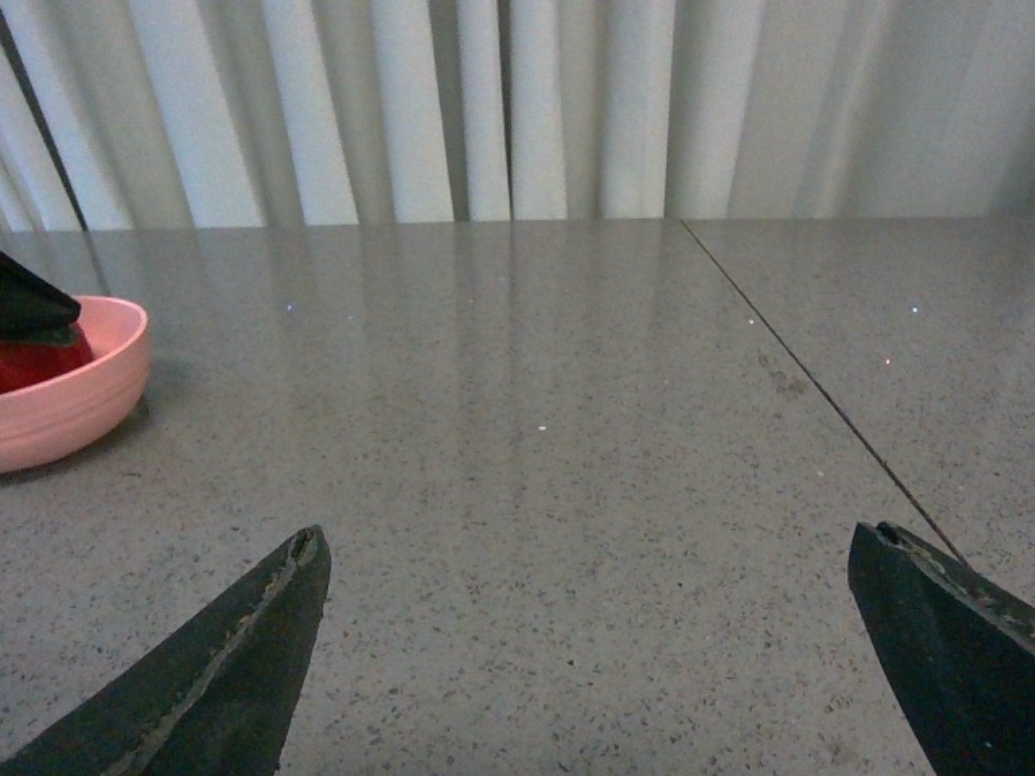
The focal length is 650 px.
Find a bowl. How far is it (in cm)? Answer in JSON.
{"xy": [62, 413], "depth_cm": 29.8}
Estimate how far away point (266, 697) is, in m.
0.078
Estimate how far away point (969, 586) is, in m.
0.079
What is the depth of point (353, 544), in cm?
27.8
